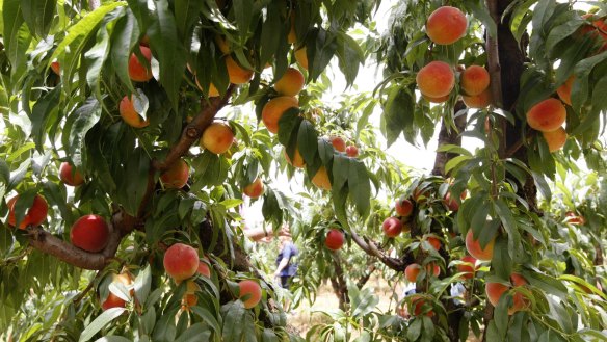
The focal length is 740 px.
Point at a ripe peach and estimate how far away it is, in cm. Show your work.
Pixel: (547, 115)
Edge pixels: (527, 122), (565, 109)
Span in the image = sqrt((565 - 527)^2 + (122 - 109)^2) = 40 px
Physical span: about 7.7 cm
Distance = focal length * physical span / span in the image = 740 * 7.7 / 40 = 142.4 cm
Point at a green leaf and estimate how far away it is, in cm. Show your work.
Pixel: (80, 130)
Edge pixels: (74, 165), (89, 98)
Span in the image = sqrt((89 - 74)^2 + (165 - 98)^2) = 69 px
Physical span: about 11.3 cm
Distance = focal length * physical span / span in the image = 740 * 11.3 / 69 = 121.2 cm
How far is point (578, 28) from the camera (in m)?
1.27
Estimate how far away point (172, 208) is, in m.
1.47
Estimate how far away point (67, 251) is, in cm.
143.0
